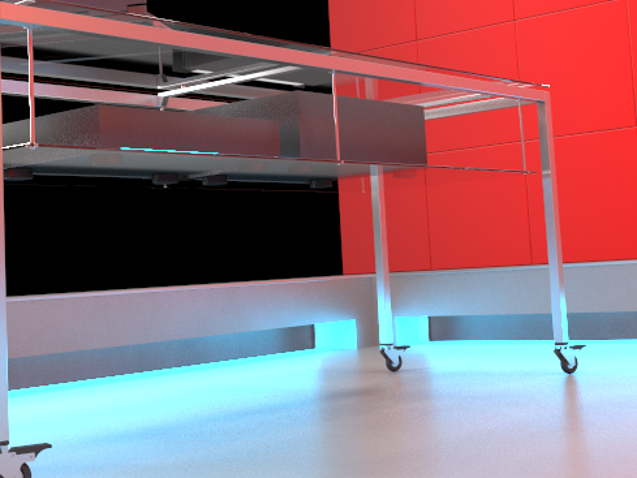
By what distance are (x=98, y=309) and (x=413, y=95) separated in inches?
43.2

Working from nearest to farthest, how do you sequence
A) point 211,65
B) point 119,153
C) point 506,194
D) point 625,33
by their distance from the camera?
1. point 119,153
2. point 211,65
3. point 625,33
4. point 506,194

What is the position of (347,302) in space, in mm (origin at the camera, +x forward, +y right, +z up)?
(4044, 101, -220)

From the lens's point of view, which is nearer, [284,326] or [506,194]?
[284,326]

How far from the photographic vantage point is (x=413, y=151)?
2.58 m

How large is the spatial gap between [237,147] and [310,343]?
210 cm

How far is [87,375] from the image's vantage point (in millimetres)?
3450

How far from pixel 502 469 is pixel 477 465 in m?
0.05

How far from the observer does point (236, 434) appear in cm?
207

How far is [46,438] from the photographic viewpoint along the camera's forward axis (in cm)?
219

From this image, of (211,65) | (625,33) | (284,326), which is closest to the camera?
(211,65)

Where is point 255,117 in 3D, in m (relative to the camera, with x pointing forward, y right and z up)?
(2.38, -0.13, 0.25)

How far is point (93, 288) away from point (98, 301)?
1003mm

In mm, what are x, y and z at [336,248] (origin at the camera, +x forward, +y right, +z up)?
(5253, 84, -40)

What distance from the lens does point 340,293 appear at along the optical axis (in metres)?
4.02

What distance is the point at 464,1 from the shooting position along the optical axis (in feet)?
15.8

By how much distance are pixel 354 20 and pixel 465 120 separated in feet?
2.55

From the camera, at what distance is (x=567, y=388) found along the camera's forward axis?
96.3 inches

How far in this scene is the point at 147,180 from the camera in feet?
7.61

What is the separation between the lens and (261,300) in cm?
372

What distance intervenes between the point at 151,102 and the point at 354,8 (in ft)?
9.38

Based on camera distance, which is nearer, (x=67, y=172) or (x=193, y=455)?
(x=193, y=455)

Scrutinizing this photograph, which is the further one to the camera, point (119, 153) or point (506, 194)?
point (506, 194)
